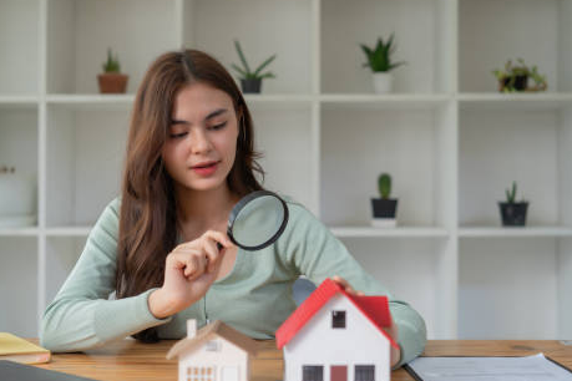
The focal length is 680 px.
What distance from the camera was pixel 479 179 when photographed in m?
2.86

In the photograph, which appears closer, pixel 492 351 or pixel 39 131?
pixel 492 351

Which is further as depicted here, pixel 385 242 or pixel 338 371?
pixel 385 242

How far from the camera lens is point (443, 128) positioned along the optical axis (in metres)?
2.64

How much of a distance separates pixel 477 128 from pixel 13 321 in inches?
84.0

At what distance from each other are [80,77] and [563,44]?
1992 mm

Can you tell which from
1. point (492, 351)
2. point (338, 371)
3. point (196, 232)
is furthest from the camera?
point (196, 232)

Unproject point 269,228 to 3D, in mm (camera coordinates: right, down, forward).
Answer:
(-25, 58, 1043)

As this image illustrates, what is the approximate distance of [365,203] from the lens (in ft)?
9.38

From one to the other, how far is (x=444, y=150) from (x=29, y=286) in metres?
1.81

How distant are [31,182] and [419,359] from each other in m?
1.92

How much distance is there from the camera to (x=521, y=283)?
2874mm

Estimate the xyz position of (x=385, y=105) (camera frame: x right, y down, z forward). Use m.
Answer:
(0.39, -0.33, 2.66)

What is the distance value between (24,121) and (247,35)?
1.02 m

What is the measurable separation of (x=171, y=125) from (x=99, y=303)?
0.41 metres

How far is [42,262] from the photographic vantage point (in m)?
2.49

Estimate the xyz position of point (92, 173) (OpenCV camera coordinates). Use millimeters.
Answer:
(-817, -71, 2852)

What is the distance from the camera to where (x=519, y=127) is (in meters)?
2.86

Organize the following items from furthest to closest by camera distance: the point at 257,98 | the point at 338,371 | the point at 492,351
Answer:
the point at 257,98 > the point at 492,351 > the point at 338,371

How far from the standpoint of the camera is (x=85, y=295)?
1.41m

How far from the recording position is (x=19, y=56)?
9.41 feet

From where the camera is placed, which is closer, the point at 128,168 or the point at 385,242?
the point at 128,168

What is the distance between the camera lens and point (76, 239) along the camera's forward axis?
2.82 meters
